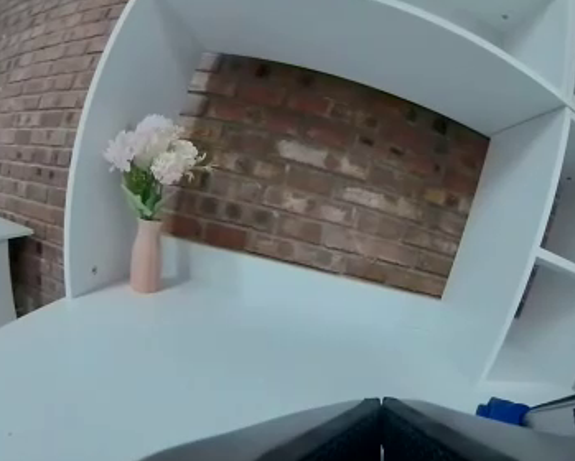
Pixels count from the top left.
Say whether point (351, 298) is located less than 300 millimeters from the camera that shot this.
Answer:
No.
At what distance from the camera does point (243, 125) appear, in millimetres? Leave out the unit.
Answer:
622
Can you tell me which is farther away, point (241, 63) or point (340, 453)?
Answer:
point (241, 63)
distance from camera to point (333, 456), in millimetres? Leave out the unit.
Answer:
59
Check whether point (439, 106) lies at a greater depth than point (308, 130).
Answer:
No.
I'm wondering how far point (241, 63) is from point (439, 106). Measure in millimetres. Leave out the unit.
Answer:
480
